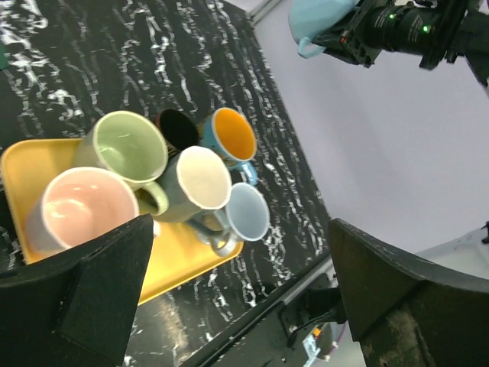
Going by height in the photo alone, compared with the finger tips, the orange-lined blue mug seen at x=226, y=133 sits higher.
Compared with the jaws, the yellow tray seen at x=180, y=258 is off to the left.
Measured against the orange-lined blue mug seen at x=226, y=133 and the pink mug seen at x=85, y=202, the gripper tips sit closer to the pink mug.
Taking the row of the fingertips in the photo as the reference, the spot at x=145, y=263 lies below it.
